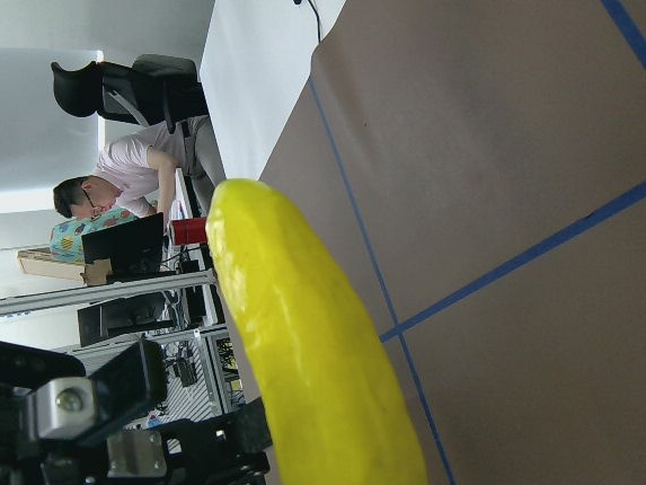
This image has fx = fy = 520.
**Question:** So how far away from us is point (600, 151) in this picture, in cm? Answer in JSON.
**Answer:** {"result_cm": 38.8}

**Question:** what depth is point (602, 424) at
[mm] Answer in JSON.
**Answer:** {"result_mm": 415}

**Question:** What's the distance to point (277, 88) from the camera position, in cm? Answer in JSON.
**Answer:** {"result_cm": 114.8}

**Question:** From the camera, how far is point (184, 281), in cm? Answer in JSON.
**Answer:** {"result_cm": 140.9}

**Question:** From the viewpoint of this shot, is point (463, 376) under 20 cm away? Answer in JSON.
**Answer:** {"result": false}

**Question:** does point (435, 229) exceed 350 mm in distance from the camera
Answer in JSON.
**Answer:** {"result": true}

